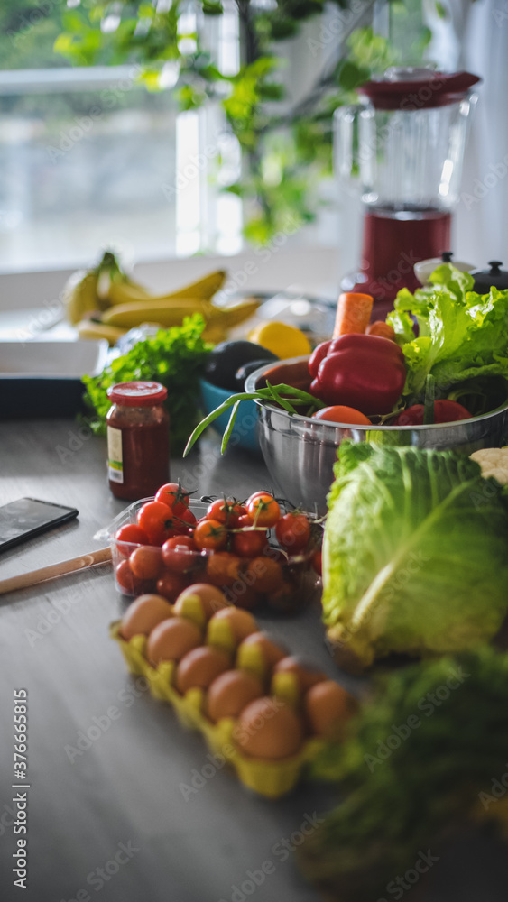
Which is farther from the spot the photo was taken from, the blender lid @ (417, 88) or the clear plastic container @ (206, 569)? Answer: The blender lid
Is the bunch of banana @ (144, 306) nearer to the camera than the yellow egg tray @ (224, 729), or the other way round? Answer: The yellow egg tray
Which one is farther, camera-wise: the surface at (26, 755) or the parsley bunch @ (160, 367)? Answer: The parsley bunch @ (160, 367)
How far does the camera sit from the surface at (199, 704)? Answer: 77.6 cm
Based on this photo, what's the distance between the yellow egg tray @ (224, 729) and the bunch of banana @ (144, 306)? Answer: 86.7 cm
